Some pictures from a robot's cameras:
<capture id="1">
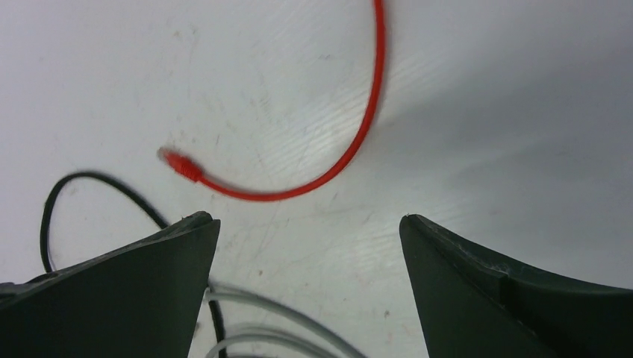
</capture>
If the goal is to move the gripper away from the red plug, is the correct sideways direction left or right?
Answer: Right.
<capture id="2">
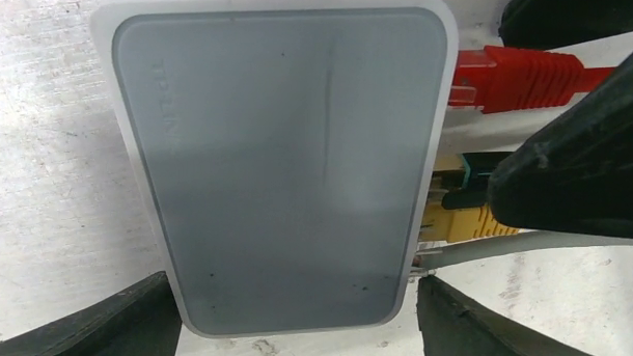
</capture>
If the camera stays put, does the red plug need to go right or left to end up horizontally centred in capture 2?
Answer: Left.
